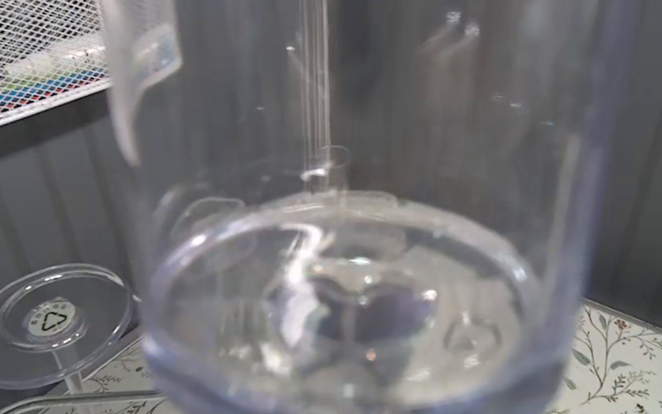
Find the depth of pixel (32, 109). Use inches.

17.8 in

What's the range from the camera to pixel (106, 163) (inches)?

25.8 in

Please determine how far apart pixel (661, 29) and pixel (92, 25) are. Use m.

0.607 m

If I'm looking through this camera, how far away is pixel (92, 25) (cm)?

49.4 cm

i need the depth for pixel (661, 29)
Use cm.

60.6 cm

